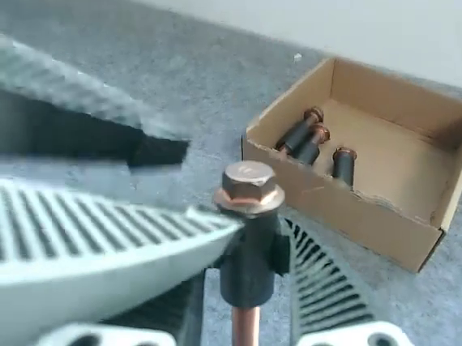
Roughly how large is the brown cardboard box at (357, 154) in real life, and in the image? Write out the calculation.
Physical size ≈ 15.6 cm
Endpoints: (258, 117), (460, 194)
Apparent size = √((460 - 258)² + (194 - 117)²) = 216 px
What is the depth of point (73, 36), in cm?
50.2
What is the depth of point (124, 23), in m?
0.544
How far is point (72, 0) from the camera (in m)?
0.597
